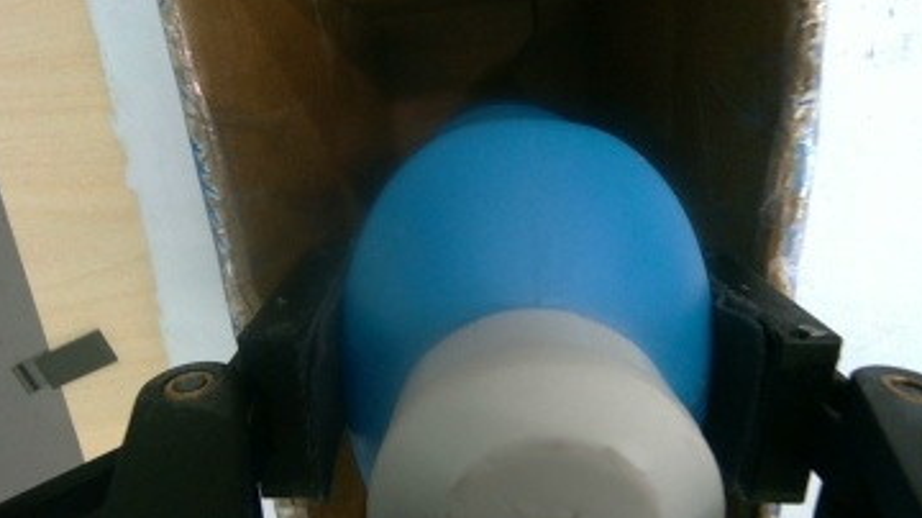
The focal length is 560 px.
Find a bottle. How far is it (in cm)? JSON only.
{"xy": [528, 309], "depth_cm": 7.1}
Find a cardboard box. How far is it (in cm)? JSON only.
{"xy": [349, 34], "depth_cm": 18.5}
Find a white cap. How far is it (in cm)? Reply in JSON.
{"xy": [544, 450], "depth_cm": 5.4}
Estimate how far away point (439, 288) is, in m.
0.077
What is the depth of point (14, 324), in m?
1.016
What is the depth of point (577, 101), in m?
0.249
